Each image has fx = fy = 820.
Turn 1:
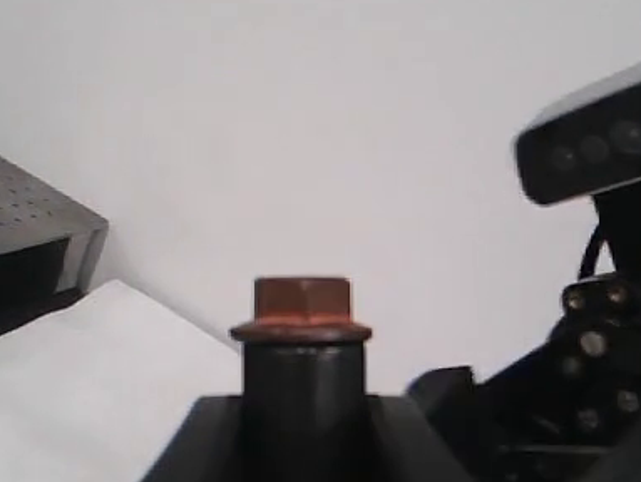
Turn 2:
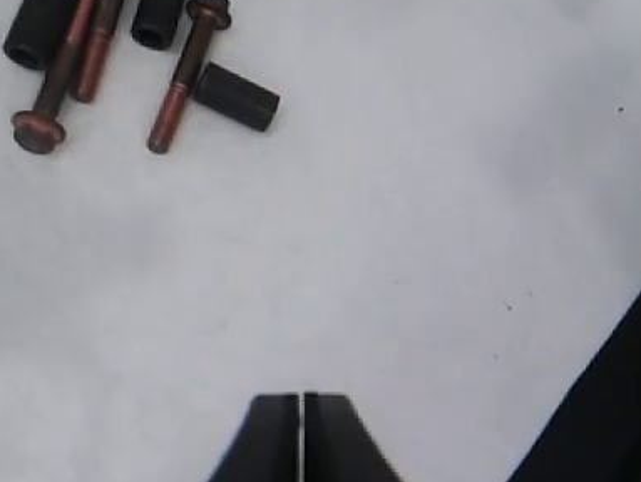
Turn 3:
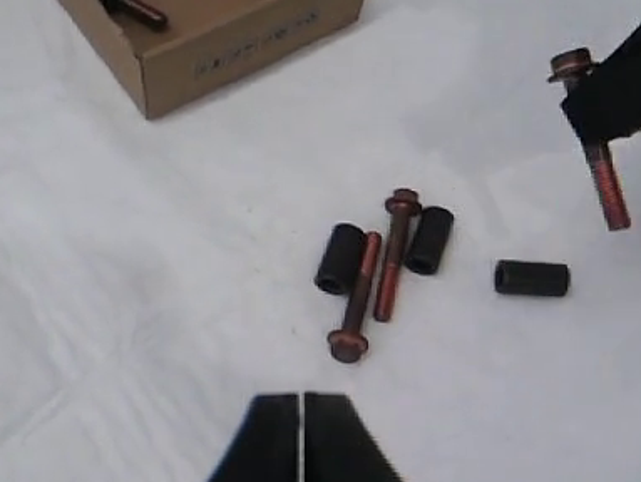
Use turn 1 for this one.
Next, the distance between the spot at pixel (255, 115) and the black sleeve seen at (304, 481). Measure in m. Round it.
around 0.70 m

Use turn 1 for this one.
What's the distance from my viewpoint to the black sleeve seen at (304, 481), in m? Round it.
around 0.10 m

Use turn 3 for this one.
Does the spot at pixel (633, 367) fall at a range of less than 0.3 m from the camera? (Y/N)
N

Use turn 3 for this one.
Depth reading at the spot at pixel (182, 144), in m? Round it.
around 0.45 m

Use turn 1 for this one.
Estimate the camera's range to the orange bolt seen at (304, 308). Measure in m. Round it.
around 0.11 m

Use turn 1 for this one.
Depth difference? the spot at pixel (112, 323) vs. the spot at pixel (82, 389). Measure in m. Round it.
around 0.11 m

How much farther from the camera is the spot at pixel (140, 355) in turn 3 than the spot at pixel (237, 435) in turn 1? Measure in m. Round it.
0.29 m

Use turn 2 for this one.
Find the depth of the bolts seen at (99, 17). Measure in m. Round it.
around 0.33 m

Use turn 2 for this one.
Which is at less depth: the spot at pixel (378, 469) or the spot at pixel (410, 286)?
the spot at pixel (378, 469)

